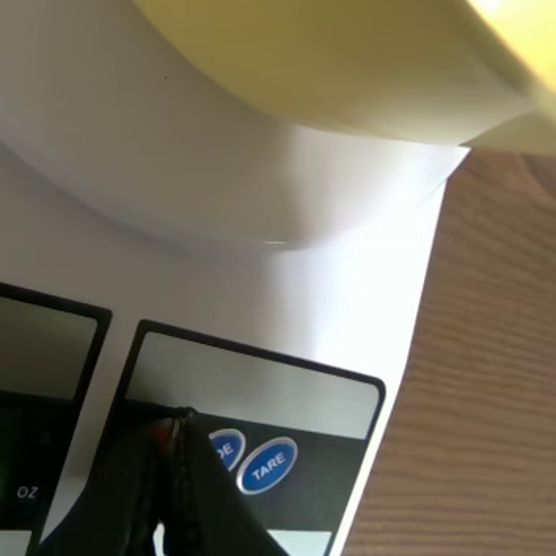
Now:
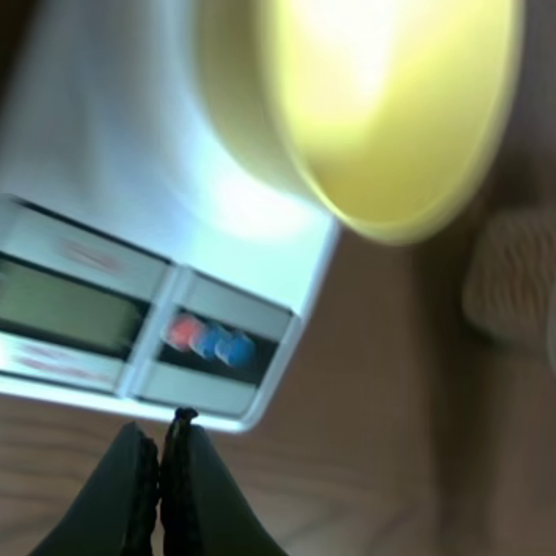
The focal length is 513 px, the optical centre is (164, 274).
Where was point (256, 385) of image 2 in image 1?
[332, 529]
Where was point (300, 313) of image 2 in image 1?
[397, 380]
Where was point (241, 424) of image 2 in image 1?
out of view
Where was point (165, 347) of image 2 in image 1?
hidden
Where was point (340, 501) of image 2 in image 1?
out of view
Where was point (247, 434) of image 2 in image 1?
out of view
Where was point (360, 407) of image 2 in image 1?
[516, 514]
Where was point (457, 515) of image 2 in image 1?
out of view
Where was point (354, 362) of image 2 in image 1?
[495, 441]
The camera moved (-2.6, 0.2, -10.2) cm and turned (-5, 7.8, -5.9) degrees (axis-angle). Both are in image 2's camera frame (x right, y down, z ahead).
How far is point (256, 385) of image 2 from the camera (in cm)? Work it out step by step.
Match in image 1: (332, 529)
Lens distortion: small
With the camera's turn undone = (332, 529) rotated by (5, -7.8, 5.9) degrees = (230, 480)
Parallax in y = 480 - 385 = 95 px
Pixels from centre = 480 - 274 = 206 px
Depth = (focal length · move down - pixels from centre · move ahead) / parallax = (513 · 0.2 - 206 · (-10.2)) / 95 = (102.6 - (-2101.2)) / 95 = 2203.8 / 95 = 23.2 cm
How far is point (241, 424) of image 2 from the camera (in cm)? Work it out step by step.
Match in image 1: out of view, so can't triangulate
Depth ≈ 23.4 cm
